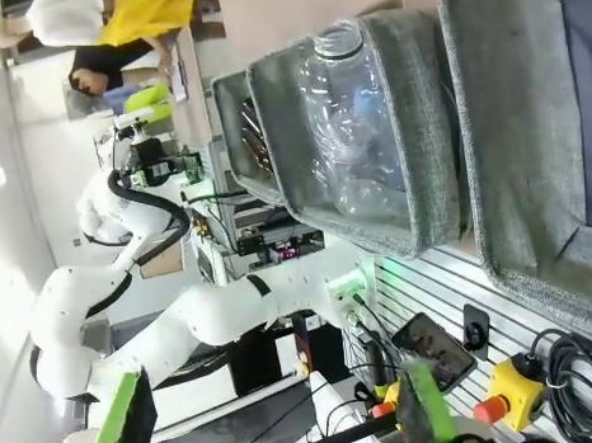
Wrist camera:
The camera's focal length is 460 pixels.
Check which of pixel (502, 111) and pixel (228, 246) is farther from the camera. pixel (228, 246)
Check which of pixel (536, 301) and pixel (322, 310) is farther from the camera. pixel (322, 310)
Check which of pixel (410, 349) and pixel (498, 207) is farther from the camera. pixel (410, 349)
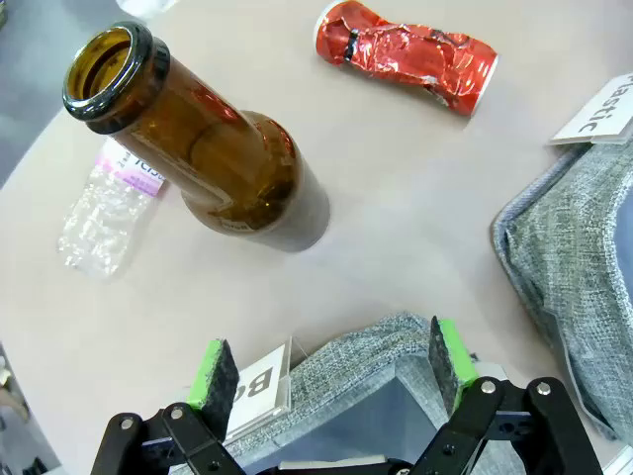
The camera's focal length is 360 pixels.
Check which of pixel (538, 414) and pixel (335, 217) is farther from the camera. pixel (335, 217)
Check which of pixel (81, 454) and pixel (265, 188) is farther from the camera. pixel (81, 454)
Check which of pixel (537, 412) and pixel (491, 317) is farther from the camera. pixel (491, 317)
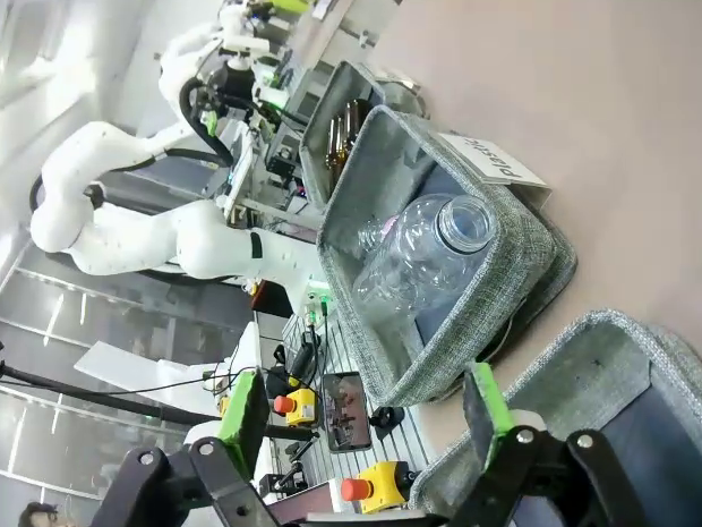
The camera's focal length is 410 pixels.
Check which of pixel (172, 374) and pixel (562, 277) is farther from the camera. pixel (172, 374)
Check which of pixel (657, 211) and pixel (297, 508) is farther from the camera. pixel (297, 508)
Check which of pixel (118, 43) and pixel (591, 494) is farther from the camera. pixel (118, 43)
